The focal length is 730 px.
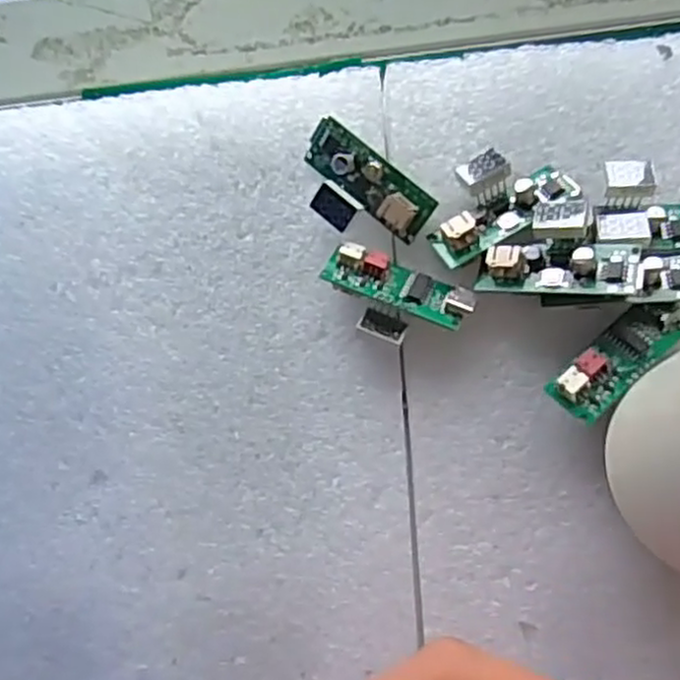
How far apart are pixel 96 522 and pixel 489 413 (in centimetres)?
11.1

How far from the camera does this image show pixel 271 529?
193 millimetres

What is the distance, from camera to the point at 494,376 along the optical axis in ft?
0.620

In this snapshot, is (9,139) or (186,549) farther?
(9,139)

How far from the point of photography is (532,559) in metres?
0.184

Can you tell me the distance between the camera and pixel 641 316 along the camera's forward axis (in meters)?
0.183

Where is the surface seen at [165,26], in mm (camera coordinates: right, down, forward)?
(-60, -107, 250)

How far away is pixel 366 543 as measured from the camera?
0.189 meters

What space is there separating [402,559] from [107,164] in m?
0.138

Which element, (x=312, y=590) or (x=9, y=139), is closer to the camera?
(x=312, y=590)

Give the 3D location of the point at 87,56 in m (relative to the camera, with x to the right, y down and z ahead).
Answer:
(-0.088, -0.098, 0.252)

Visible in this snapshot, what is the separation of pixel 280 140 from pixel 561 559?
0.134 metres

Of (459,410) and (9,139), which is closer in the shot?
(459,410)

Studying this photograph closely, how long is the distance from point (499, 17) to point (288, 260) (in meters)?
0.112

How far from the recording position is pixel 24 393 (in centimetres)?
20.6

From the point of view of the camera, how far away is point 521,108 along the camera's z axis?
0.647ft

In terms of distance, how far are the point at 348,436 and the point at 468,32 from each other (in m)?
0.140

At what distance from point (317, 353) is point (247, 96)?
0.076 meters

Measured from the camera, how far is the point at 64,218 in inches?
8.28

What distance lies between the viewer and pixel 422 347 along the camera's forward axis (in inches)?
7.51

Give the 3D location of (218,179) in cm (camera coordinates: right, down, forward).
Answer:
(-3.4, -4.5, 20.5)
